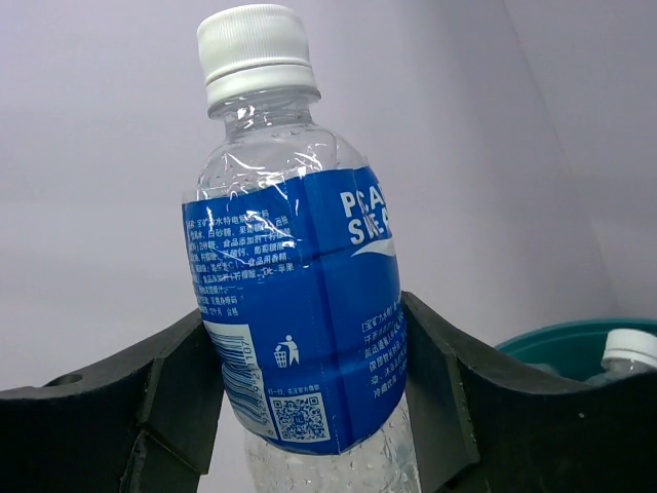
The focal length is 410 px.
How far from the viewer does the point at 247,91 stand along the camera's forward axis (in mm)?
100

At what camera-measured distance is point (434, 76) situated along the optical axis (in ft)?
1.595

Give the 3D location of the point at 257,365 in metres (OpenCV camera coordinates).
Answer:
(-0.018, 0.028, 0.097)

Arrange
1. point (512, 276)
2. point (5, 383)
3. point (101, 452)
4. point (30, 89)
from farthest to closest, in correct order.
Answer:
point (512, 276) > point (5, 383) > point (30, 89) > point (101, 452)

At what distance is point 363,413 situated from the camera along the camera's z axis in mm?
101

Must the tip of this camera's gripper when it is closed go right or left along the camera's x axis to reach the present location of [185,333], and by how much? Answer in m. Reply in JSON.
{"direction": "left", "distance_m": 0.032}

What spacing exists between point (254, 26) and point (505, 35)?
0.507 meters

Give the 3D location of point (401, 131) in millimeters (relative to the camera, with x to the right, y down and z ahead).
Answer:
(87, -143, 492)

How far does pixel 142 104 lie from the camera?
406 millimetres

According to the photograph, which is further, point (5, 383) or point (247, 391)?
point (5, 383)

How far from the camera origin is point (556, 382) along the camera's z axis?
6.9cm

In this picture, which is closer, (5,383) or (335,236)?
(335,236)

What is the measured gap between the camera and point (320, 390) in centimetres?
9.7

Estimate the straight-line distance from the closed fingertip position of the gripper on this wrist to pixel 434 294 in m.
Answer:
0.427

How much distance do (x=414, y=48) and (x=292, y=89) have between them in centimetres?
43.3

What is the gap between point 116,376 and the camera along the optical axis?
76mm

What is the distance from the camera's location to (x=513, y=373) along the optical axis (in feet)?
0.247

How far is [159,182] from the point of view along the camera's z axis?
0.424 meters

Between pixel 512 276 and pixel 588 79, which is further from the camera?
pixel 512 276

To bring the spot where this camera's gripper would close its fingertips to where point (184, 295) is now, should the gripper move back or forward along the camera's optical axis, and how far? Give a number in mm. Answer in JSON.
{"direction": "forward", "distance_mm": 307}

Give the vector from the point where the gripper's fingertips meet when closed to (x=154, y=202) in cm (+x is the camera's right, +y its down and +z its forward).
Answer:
(-18.0, -6.8, 27.6)

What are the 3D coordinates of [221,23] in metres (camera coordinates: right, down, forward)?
(-0.027, -0.055, 0.098)

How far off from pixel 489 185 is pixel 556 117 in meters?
0.116

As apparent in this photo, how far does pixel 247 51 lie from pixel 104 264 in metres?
0.398

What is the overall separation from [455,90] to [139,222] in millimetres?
398

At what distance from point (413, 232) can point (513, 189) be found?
0.495 feet

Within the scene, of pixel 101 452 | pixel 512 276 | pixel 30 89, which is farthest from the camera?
pixel 512 276
